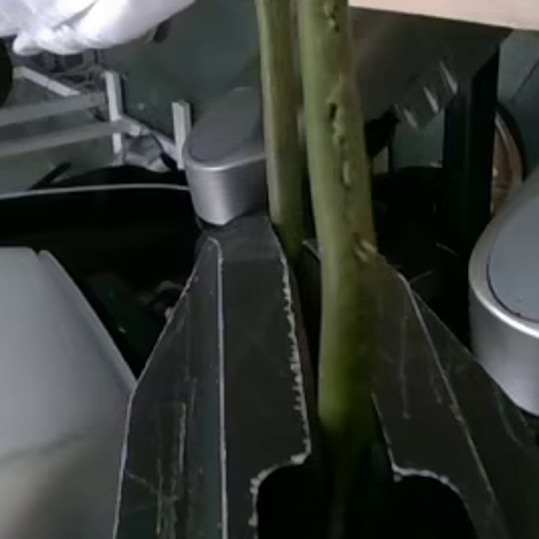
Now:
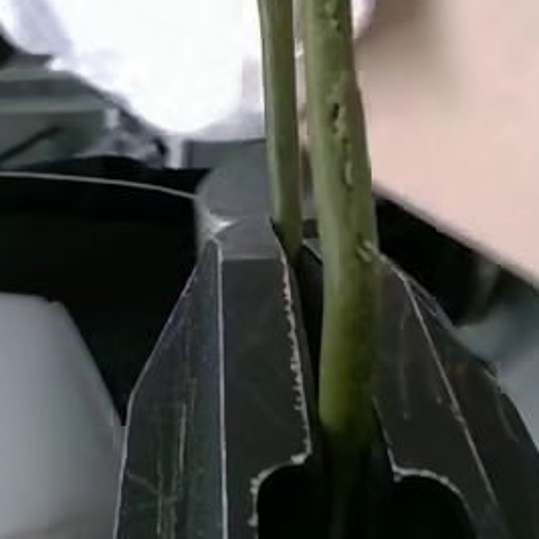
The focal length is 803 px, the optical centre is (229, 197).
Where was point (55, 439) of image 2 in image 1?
[54, 366]
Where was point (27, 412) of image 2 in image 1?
[23, 347]
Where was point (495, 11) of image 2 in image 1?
out of view
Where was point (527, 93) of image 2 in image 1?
out of view
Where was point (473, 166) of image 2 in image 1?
out of view
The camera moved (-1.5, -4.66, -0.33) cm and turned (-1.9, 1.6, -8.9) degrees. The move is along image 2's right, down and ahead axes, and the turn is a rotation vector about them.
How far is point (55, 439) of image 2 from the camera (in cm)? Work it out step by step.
Same point in image 1: (54, 366)
Lens distortion: small
Corrected for the turn = (54, 366) rotated by (1.9, -1.6, 8.9) degrees = (9, 309)
Shift in y = 309 - 439 = -130 px
Pixels from centre = 309 - 197 = 112 px
Depth = (focal length * move down - pixels from centre * move ahead) / shift = (803 * (-4.66) - 112 * (-0.33)) / (-130) = (-3741.98 - (-36.96)) / (-130) = -3705.02 / (-130) = 28.5 cm
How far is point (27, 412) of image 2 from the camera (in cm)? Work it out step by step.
Same point in image 1: (23, 347)
Lens distortion: small
Corrected for the turn = (23, 347) rotated by (1.9, -1.6, 8.9) degrees = (-19, 285)
Shift in y = 285 - 412 = -127 px
Pixels from centre = 285 - 197 = 88 px
Depth = (focal length * move down - pixels from centre * move ahead) / shift = (803 * (-4.66) - 88 * (-0.33)) / (-127) = (-3741.98 - (-29.04)) / (-127) = -3712.94 / (-127) = 29.2 cm
